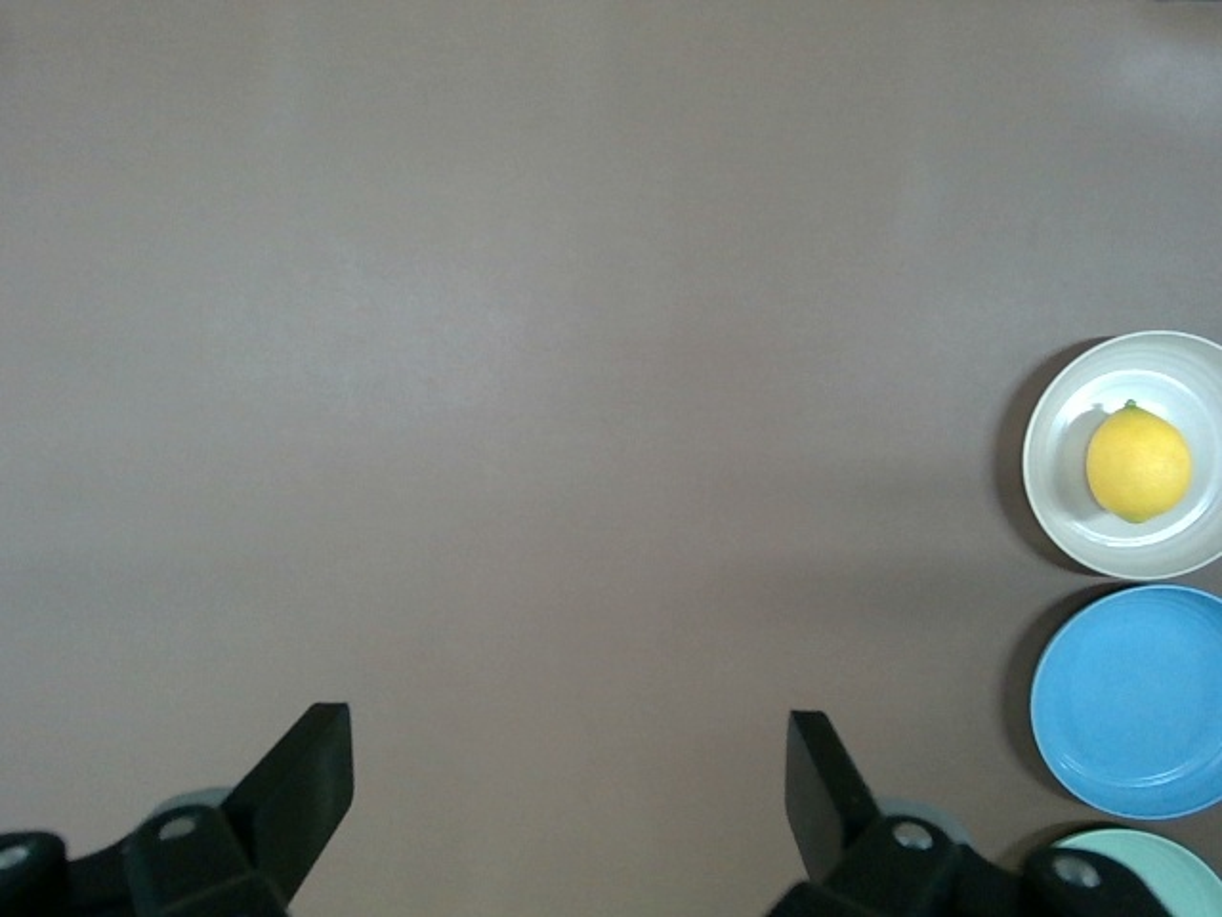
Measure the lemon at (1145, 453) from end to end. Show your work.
True size ≈ 7.5 cm
Endpoints: (1111, 510), (1166, 420)
Apparent size = √((1166 − 1111)² + (510 − 420)²) = 105 px
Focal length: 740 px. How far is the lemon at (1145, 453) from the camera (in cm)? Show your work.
Distance from the camera = focal length × true size ÷ apparent size = 740 × 7.5 ÷ 105 = 52.9 cm
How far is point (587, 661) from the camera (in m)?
0.634
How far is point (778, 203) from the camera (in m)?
0.594
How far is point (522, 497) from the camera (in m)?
0.623
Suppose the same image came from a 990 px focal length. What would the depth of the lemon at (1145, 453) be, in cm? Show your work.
Distance from the camera = focal length × true size ÷ apparent size = 990 × 7.5 ÷ 105 = 70.7 cm
